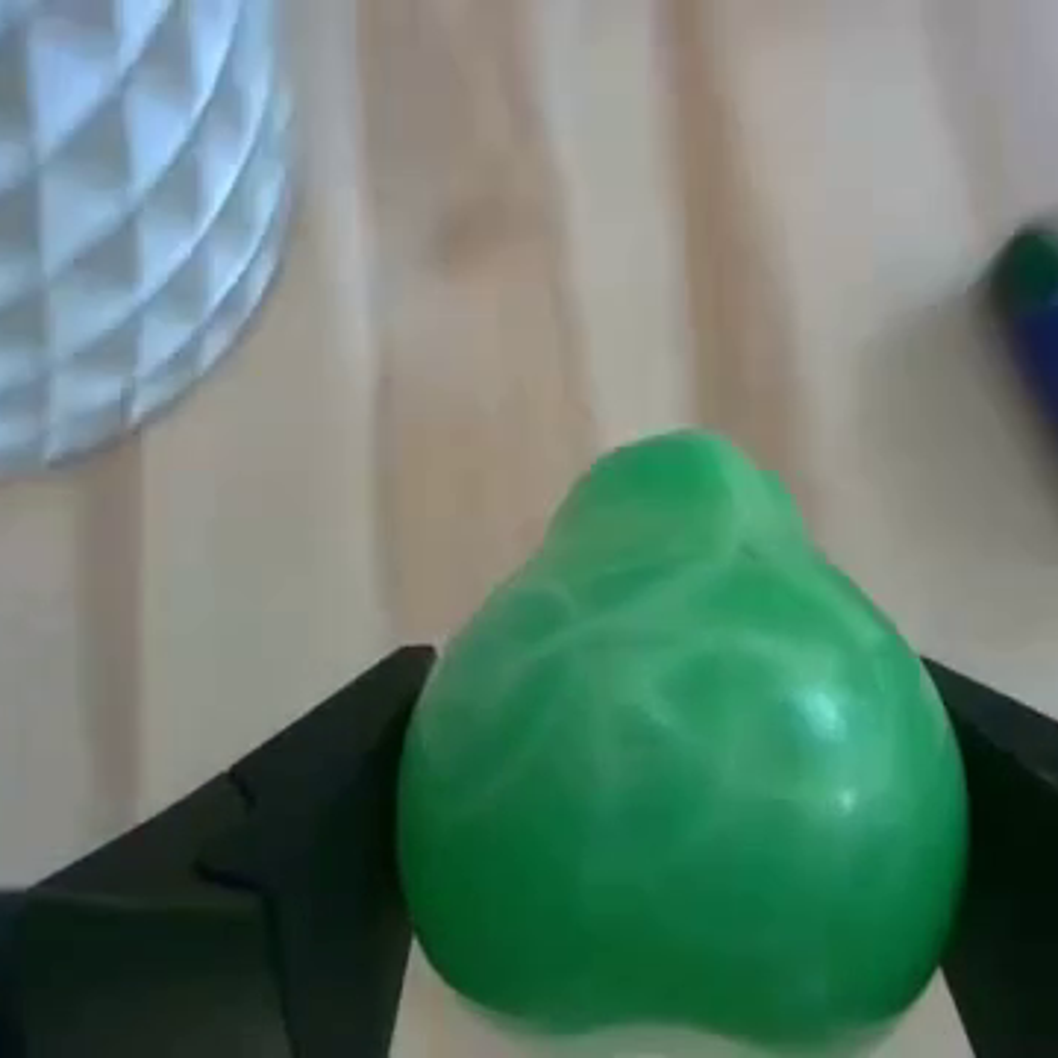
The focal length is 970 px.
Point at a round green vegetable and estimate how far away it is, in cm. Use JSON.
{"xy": [686, 833], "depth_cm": 6.9}
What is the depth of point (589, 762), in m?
0.07
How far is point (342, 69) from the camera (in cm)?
21.3
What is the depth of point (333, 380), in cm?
19.0
